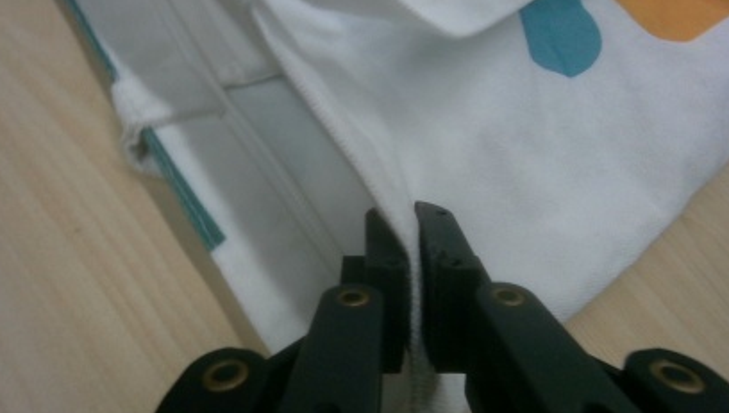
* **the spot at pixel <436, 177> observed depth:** 16.2 cm
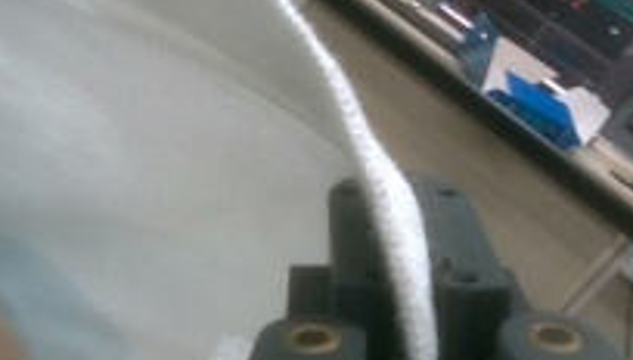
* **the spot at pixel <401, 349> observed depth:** 8.1 cm
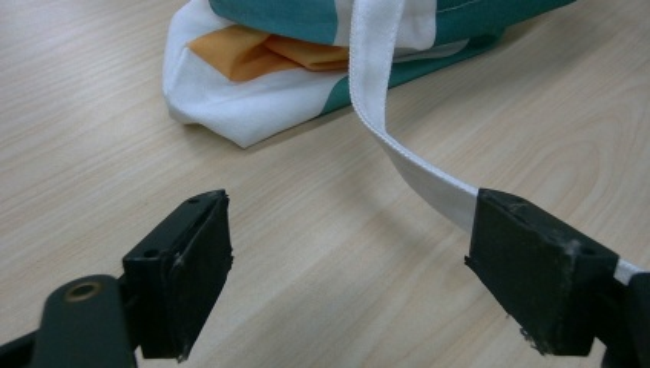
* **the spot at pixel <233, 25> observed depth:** 20.0 cm
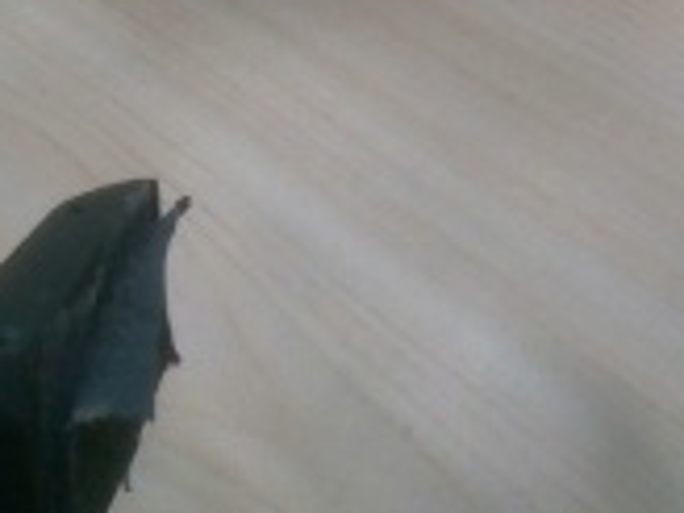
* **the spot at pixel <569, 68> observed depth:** 15.4 cm
